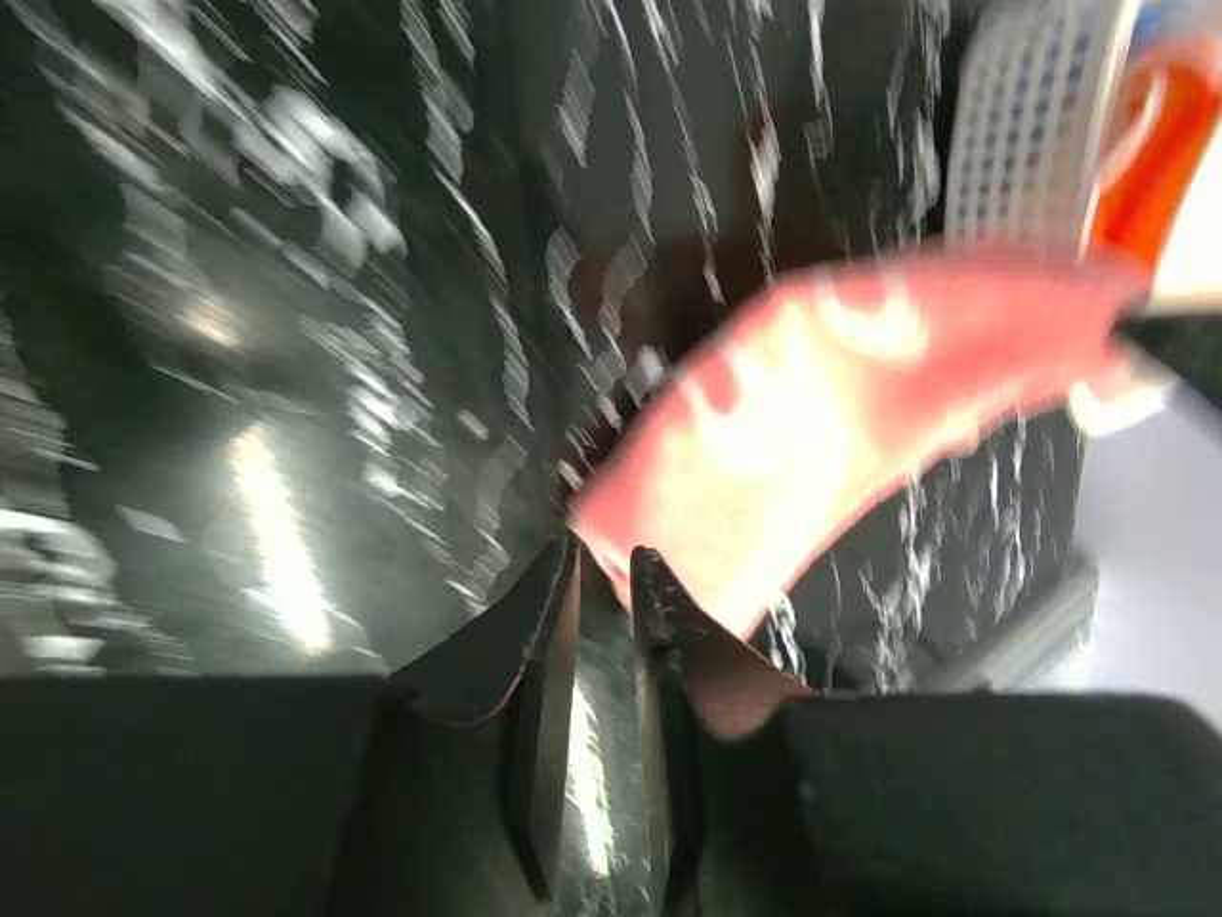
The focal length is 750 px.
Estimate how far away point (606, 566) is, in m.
0.308
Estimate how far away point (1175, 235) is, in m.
0.305
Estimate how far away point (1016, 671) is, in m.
0.652
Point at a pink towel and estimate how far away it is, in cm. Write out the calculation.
Location: (860, 373)
Edges: (607, 572), (1039, 254)
Size in the image = √((1039 − 607)² + (572 − 254)²) = 536 px
True size ≈ 19.2 cm
Distance = focal length × true size ÷ size in the image = 750 × 19.2 ÷ 536 = 26.9 cm
